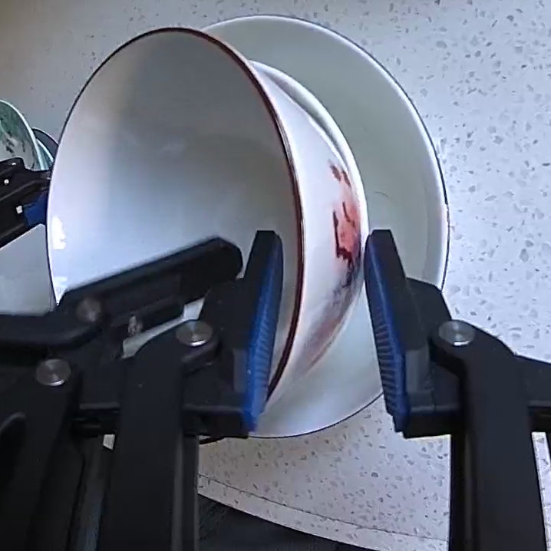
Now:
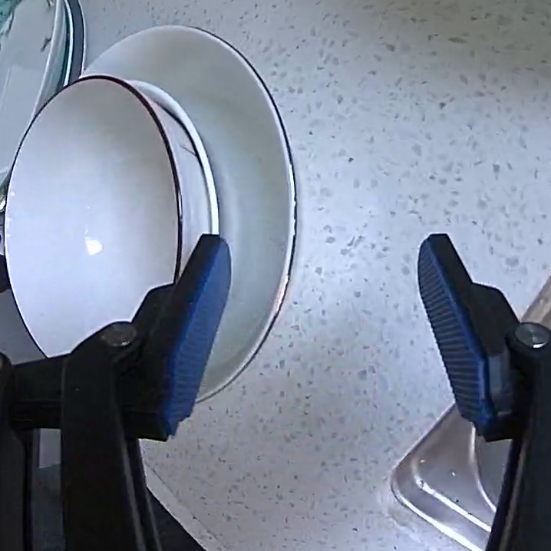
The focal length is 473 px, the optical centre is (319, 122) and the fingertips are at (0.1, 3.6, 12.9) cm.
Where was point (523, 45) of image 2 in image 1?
out of view
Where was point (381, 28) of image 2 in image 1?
out of view
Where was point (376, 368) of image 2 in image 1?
[532, 240]
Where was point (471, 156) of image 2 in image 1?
[486, 22]
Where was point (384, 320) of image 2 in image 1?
[509, 193]
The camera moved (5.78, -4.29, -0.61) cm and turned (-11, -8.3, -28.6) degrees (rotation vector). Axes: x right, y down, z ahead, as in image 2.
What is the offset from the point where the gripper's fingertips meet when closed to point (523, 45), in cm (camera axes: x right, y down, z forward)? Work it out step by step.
Same point in image 1: out of view, so can't triangulate
Depth by eye ≈ 17.6 cm
Right of the camera ≈ 8.2 cm
Down from the camera ≈ -3.1 cm
Offset = (right, down, depth) - fingertips = (8.2, -3.1, 17.6) - (0.1, 3.6, 12.9) = (8.1, -6.7, 4.7) cm
Between the fingers? no
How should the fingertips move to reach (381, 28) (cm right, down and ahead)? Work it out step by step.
Same point in image 1: out of view, so can't triangulate
Depth by eye ≈ 20.5 cm
Right of the camera = (x - centre x) * depth / focal length = (381 - 319) * 20.5 / 473 = 2.7 cm
Down from the camera = (y - centre y) * depth / focal length = (28 - 122) * 20.5 / 473 = -4.1 cm
Offset = (right, down, depth) - fingertips = (2.7, -4.1, 20.5) - (0.1, 3.6, 12.9) = (2.6, -7.7, 7.6) cm
Between the fingers? no
